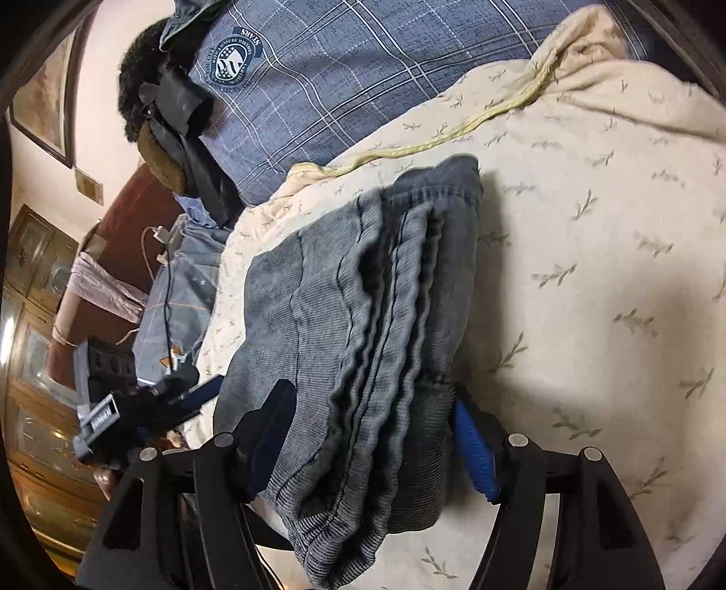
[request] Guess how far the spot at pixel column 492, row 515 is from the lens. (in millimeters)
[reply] about 105 mm
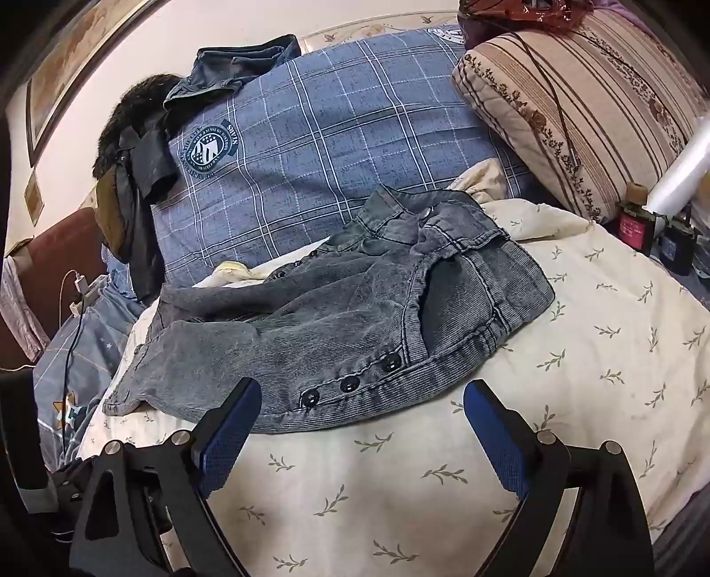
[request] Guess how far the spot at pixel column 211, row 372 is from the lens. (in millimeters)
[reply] about 257 mm
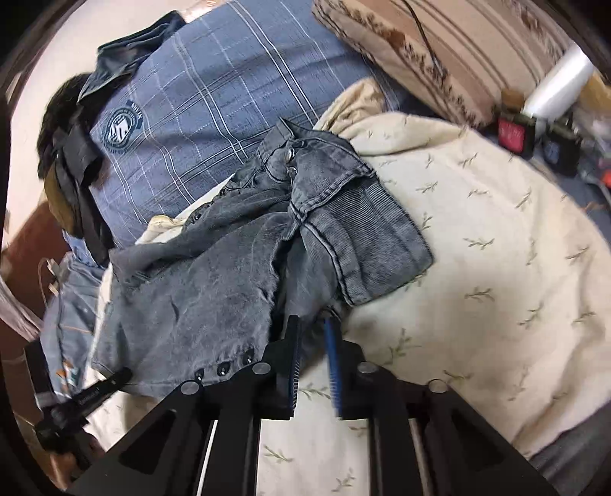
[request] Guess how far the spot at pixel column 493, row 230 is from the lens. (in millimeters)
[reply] about 150 mm
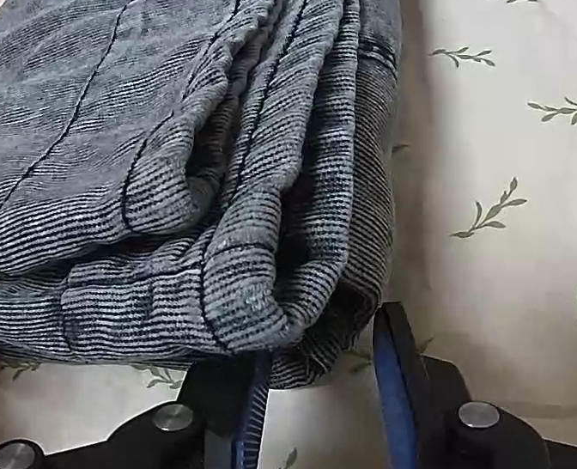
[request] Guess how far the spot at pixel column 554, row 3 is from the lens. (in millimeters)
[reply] about 203 mm
